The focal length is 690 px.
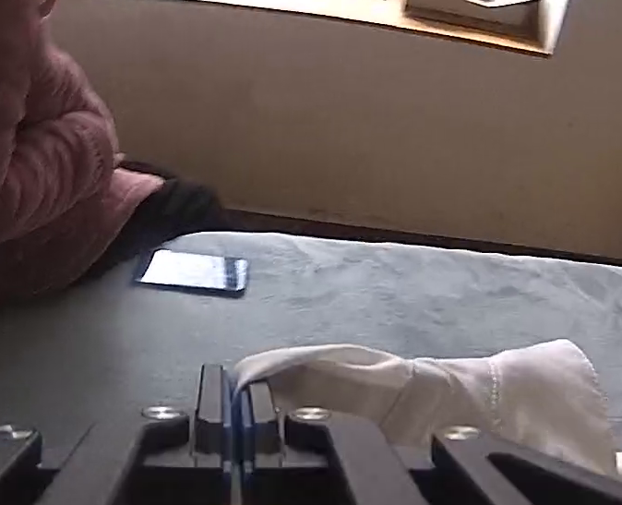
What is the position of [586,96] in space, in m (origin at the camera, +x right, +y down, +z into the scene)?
(0.718, -0.391, 1.632)

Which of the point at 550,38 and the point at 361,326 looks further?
the point at 550,38

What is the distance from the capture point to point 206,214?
1121 millimetres

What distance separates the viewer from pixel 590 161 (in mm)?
1721

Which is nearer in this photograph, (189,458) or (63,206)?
(189,458)

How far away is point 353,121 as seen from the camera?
5.460ft

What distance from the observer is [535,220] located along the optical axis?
182.9 centimetres

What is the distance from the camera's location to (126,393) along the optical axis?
2.638 feet

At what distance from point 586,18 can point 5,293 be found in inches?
56.55

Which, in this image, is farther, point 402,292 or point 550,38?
point 550,38

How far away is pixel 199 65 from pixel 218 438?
1.565 m

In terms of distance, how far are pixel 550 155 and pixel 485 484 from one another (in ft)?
5.776

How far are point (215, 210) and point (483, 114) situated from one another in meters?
0.827

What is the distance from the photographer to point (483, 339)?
970 mm

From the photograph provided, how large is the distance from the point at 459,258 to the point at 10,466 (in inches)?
42.07

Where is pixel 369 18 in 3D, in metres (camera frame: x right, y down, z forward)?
(0.147, -0.555, 1.558)

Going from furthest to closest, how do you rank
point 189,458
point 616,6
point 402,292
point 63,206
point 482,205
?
1. point 482,205
2. point 616,6
3. point 402,292
4. point 63,206
5. point 189,458

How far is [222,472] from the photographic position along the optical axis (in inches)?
3.94

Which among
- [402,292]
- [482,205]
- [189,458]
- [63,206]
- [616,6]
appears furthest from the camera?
[482,205]

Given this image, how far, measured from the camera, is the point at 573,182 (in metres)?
1.756

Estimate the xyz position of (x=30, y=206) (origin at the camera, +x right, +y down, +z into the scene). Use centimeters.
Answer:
(-34.2, -5.5, 78.7)

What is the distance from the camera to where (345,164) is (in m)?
1.734

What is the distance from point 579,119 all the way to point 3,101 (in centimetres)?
143.2
